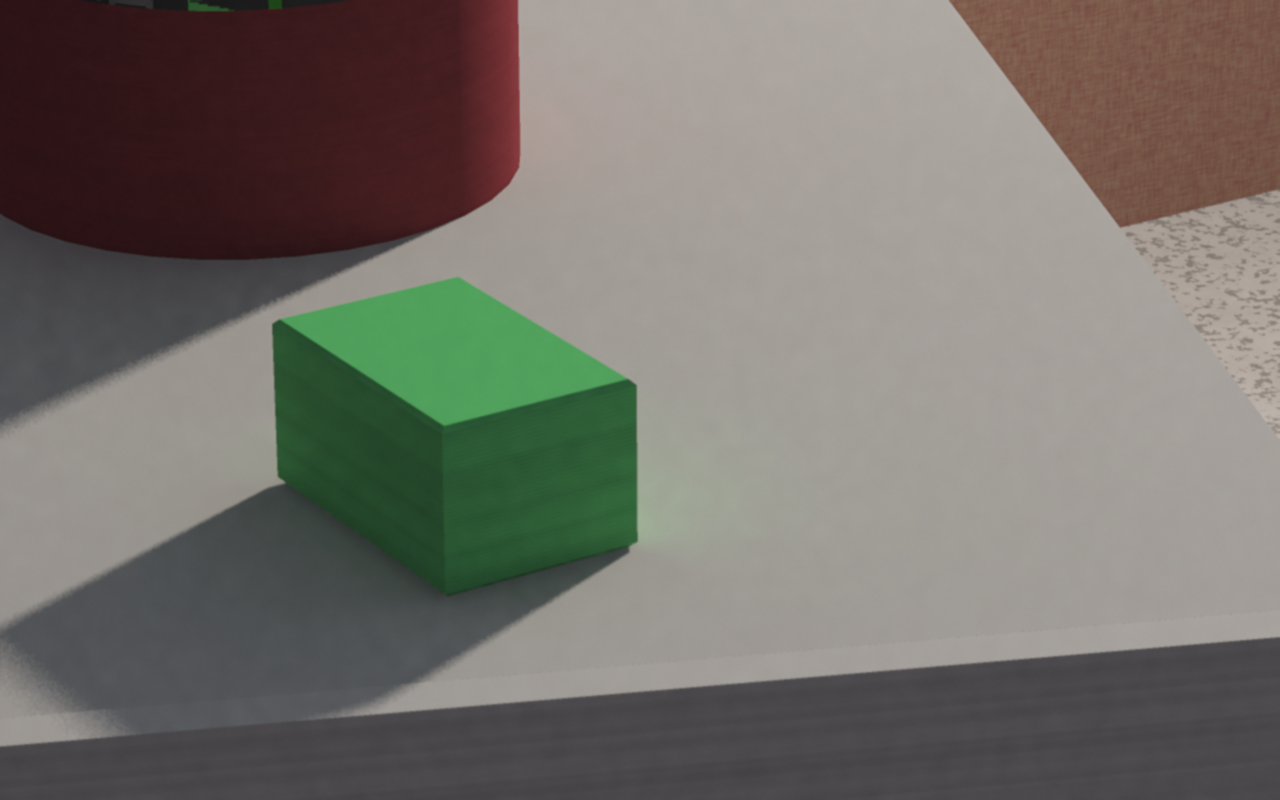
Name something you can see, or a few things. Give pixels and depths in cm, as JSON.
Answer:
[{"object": "block", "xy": [456, 434], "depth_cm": 63.5}]

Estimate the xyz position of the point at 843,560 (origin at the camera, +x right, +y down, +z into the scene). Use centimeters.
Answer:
(2.7, 2.1, 65.4)

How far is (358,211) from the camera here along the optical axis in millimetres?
757

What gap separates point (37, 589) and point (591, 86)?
208mm

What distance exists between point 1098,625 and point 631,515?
0.213 ft

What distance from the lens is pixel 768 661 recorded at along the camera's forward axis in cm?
62.5

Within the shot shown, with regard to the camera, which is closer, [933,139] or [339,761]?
[339,761]

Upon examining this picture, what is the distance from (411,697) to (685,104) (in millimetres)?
223

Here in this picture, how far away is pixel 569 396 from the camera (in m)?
0.64

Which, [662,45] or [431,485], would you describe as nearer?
[431,485]

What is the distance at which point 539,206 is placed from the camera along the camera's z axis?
775 millimetres

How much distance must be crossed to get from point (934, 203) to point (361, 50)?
0.313 ft

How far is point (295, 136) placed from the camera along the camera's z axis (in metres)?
0.75

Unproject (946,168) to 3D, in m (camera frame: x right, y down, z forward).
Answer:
(0.049, -0.037, 0.790)

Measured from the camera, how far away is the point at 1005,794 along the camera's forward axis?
63.2 centimetres

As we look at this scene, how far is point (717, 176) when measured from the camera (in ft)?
2.58

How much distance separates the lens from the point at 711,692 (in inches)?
24.37

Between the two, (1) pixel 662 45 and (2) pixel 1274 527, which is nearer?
(2) pixel 1274 527
